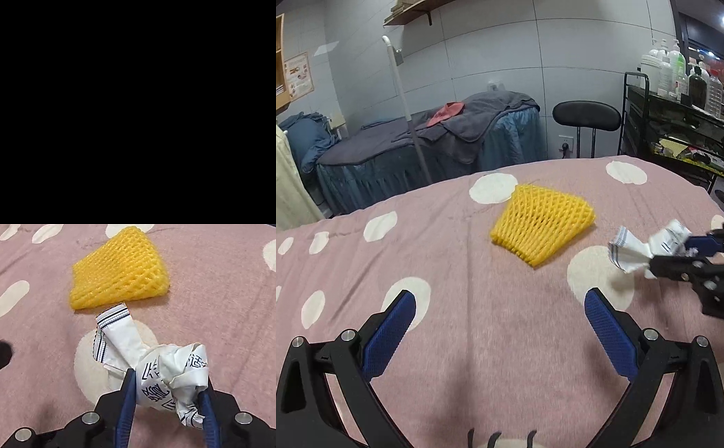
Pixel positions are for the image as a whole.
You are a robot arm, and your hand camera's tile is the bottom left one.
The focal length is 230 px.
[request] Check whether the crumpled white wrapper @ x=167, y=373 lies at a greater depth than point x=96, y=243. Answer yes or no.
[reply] No
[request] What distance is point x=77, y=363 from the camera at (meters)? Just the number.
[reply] 0.177
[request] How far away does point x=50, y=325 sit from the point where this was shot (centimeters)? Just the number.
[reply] 20.9
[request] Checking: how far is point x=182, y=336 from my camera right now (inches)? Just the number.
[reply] 6.5
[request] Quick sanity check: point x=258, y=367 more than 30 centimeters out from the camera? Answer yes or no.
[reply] No
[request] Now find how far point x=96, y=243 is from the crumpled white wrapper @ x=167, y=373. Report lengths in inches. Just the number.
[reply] 8.8
